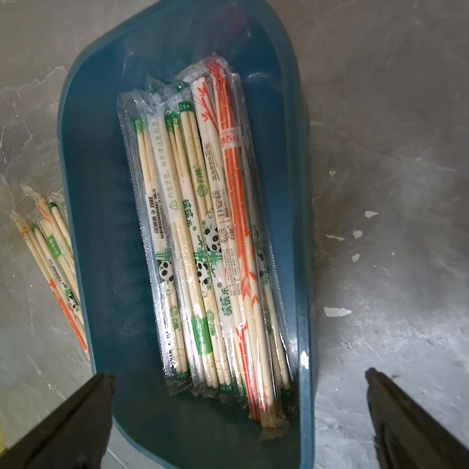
The distance separating the shallow teal-blue plastic storage box seen at [190, 432] from the fingertips is 12.3 cm.
